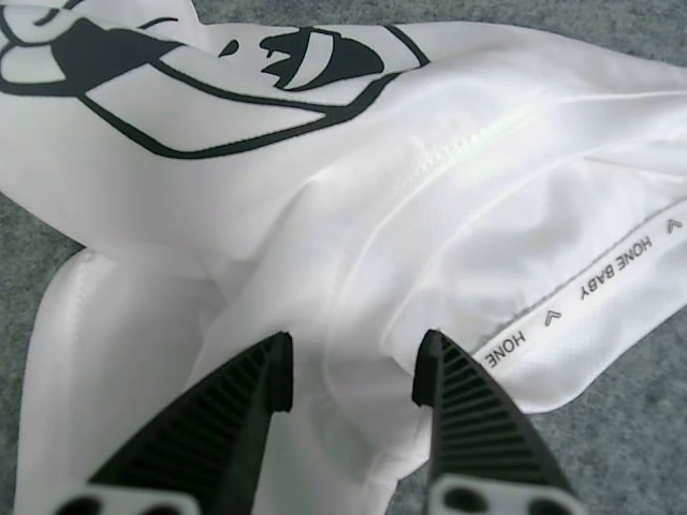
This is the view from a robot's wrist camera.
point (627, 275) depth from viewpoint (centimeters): 14.7
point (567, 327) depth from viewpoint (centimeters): 14.9
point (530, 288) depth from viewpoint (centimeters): 14.3
